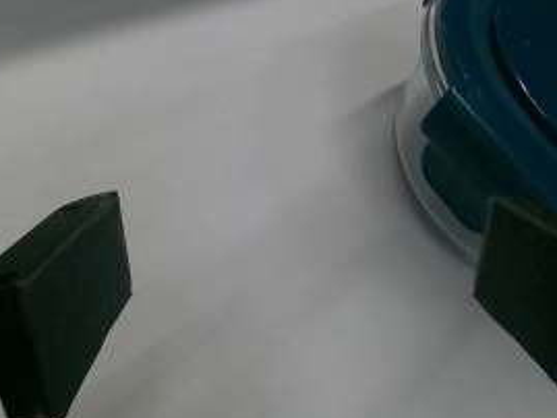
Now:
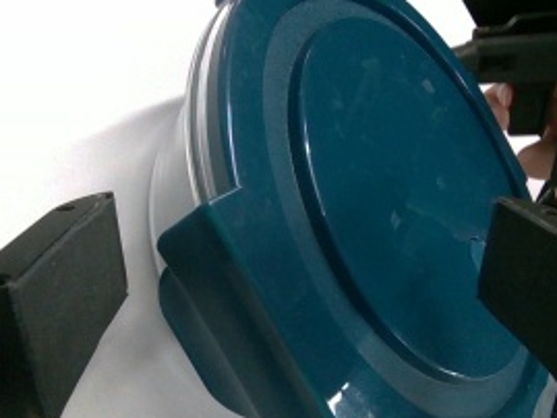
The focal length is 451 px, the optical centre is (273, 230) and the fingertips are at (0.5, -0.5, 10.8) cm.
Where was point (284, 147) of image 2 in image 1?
[489, 58]
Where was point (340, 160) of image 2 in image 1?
[531, 56]
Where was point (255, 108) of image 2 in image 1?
[467, 41]
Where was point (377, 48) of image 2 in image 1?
out of view
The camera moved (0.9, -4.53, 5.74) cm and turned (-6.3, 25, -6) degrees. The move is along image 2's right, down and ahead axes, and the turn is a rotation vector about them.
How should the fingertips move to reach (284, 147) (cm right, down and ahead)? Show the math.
Same point in image 1: (489, 58)
Lens distortion: small
Corrected for the turn = (489, 58) rotated by (6.3, -25, 6) degrees = (300, 33)
Parallax in y = 33 − 147 = -114 px
Pixels from centre = 33 − 230 = -197 px
Depth = (focal length × move down − pixels from centre × move ahead) / parallax = (451 × (-4.53) − (-197) × 5.74) / (-114) = (-2043.03 − (-1130.78)) / (-114) = -912.25 / (-114) = 8.0 cm
Right of the camera = (x − centre x) × depth / focal length = (284 − 273) × 8.0 / 451 = 0.2 cm
Down from the camera = (y − centre y) × depth / focal length = (147 − 230) × 8.0 / 451 = -1.5 cm
From the fingertips = (right, down, depth) − fingertips = (0.2, -1.5, 8.0) − (0.5, -0.5, 10.8) = (-0.3, -1.0, -2.8) cm
Between the fingers? maybe
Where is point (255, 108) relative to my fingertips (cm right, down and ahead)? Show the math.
Same point in image 1: (467, 41)
Lens distortion: small
Corrected for the turn = (467, 41) rotated by (6.3, -25, 6) degrees = (284, 11)
Parallax in y = 11 − 108 = -97 px
Pixels from centre = 11 − 230 = -219 px
Depth = (focal length × move down − pixels from centre × move ahead) / parallax = (451 × (-4.53) − (-219) × 5.74) / (-97) = (-2043.03 − (-1257.06)) / (-97) = -785.97 / (-97) = 8.1 cm
Right of the camera = (x − centre x) × depth / focal length = (255 − 273) × 8.1 / 451 = -0.3 cm
Down from the camera = (y − centre y) × depth / focal length = (108 − 230) × 8.1 / 451 = -2.2 cm
From the fingertips = (right, down, depth) − fingertips = (-0.3, -2.2, 8.1) − (0.5, -0.5, 10.8) = (-0.8, -1.7, -2.7) cm
Between the fingers? no
